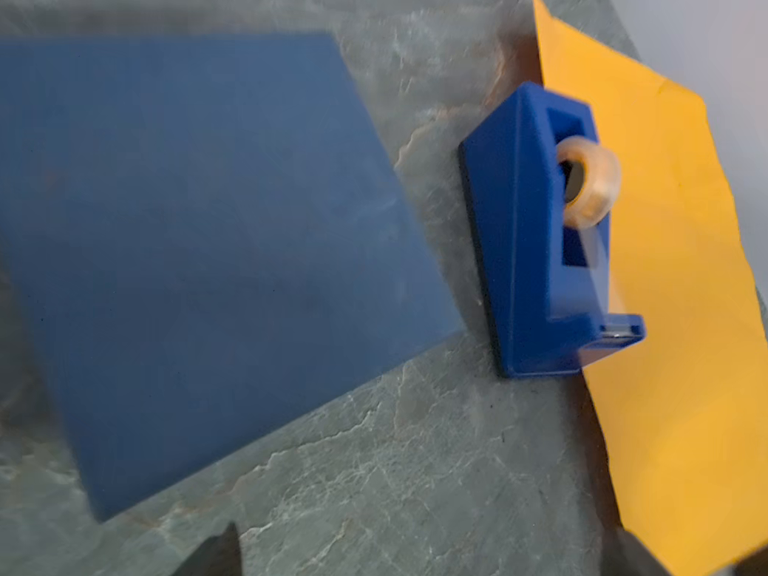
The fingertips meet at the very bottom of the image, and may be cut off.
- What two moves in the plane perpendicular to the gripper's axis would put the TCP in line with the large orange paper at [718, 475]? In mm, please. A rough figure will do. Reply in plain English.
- Move the gripper 232 mm right and 198 mm down.
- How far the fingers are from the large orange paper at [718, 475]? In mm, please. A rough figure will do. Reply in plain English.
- About 369 mm straight-line.
